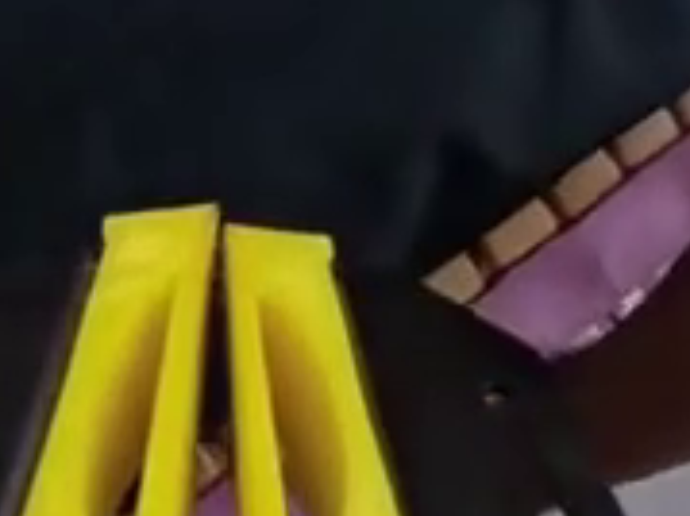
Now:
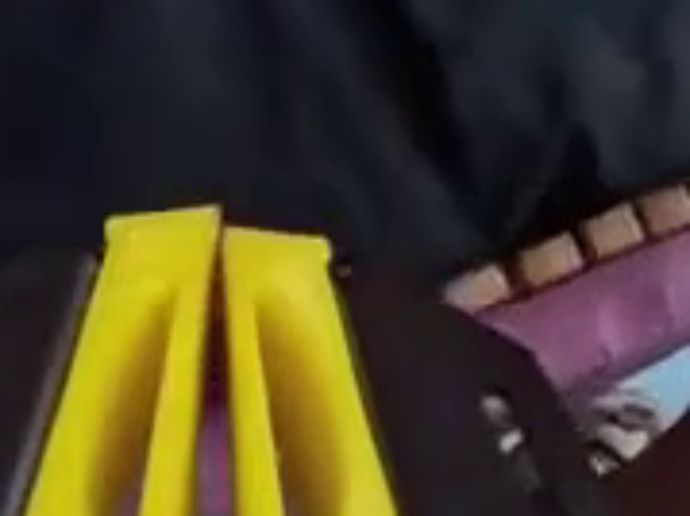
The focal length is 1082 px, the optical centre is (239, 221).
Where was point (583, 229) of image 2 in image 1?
[492, 237]
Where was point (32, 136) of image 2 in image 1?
out of view
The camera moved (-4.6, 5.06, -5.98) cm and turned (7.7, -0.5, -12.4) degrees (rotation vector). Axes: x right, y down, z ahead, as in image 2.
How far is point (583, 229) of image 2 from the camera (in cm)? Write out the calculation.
In image 1: (492, 237)
Lens distortion: too large to triangulate
Depth: about 32.1 cm
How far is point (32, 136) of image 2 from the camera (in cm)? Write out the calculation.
In image 1: out of view, so can't triangulate
Depth: about 27.5 cm
